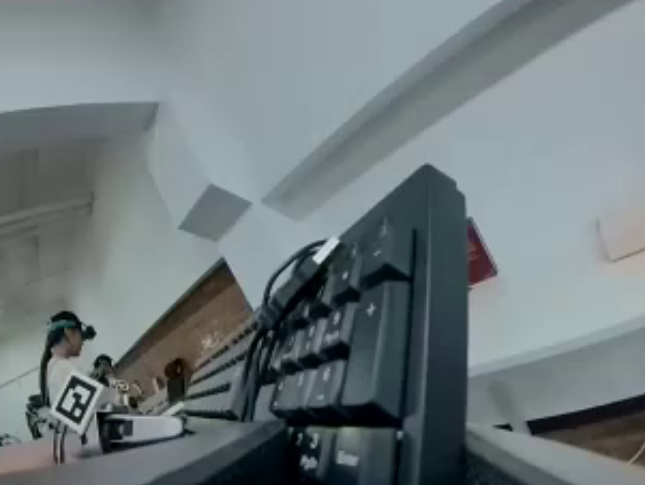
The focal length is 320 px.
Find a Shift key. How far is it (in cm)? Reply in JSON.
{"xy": [373, 389], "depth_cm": 9.6}
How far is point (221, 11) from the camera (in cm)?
100.5
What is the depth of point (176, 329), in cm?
217.3
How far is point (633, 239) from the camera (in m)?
0.687
